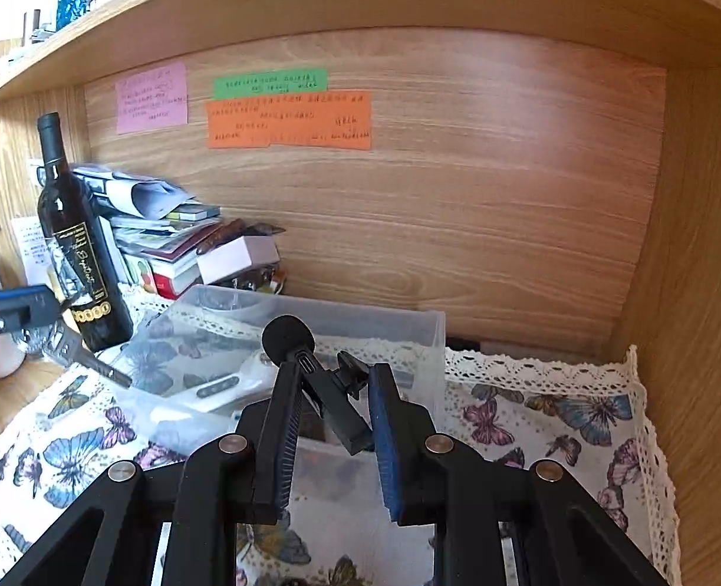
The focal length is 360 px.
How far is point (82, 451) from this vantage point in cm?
23.2

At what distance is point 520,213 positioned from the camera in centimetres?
34.5

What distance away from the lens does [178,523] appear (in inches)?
1.91

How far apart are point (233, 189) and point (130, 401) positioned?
11.41 inches

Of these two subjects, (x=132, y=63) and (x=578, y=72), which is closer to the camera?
(x=578, y=72)

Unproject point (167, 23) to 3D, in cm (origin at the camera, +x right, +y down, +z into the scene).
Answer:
(-14.0, -20.3, 18.9)

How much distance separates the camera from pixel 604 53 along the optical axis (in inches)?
9.19

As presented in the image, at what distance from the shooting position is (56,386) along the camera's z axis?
0.960 feet

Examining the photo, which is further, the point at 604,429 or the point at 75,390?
the point at 75,390

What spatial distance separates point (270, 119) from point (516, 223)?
0.950 ft

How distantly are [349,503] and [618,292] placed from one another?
357 millimetres

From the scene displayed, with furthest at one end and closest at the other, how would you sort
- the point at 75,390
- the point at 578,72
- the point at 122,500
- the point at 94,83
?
the point at 94,83 → the point at 75,390 → the point at 578,72 → the point at 122,500

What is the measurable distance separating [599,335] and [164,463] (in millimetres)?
479

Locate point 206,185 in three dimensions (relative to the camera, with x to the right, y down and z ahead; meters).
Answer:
(-0.199, -0.141, 0.429)

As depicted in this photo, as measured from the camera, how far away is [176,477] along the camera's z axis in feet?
0.216

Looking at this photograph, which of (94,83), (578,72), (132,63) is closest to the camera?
(578,72)

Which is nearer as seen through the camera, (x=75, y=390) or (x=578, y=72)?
(x=578, y=72)

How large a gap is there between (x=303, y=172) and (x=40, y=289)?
0.302 meters

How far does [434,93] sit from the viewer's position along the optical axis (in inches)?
12.22

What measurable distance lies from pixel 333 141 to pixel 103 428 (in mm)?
372

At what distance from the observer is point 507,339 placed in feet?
1.366

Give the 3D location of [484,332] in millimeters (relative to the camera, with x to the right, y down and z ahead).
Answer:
(150, 48, 420)

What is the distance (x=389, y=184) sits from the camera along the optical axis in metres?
0.371
